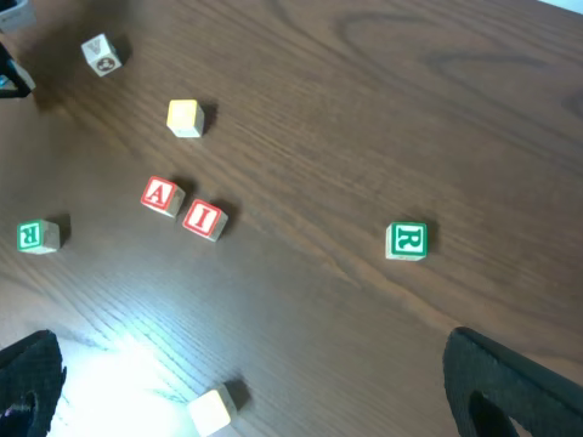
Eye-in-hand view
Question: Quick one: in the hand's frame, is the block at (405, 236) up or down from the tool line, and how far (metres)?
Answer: The gripper's vertical error to the block at (405, 236), expressed in its own frame, is 0.088 metres down.

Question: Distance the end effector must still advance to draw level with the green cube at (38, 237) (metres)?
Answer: Around 0.293 metres to go.

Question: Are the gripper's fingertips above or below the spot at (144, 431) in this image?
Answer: In the image, the gripper's fingertips are above the spot at (144, 431).

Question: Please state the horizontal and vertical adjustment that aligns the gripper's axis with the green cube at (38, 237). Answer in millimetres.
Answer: Shift 221 millimetres to the left and 120 millimetres down.

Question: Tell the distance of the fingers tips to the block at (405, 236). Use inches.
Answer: Close to 11.3 inches.

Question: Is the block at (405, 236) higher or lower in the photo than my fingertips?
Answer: The block at (405, 236) is higher in the photo.

